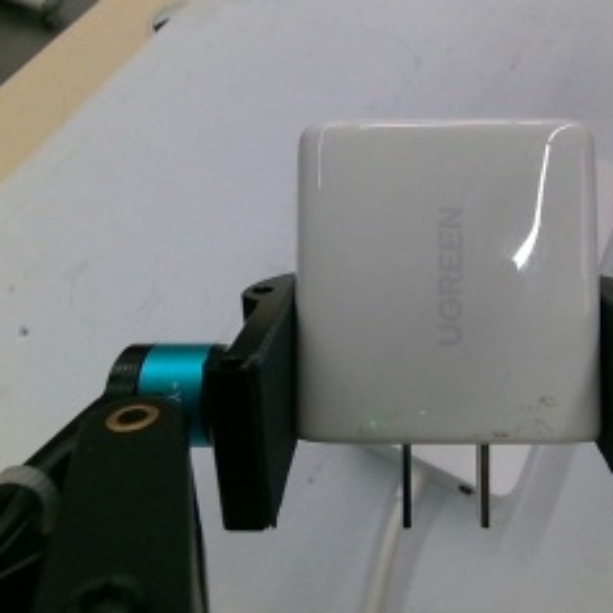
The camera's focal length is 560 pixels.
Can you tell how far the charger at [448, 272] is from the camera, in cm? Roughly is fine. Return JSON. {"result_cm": 10}
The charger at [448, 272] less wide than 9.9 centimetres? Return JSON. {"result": true}
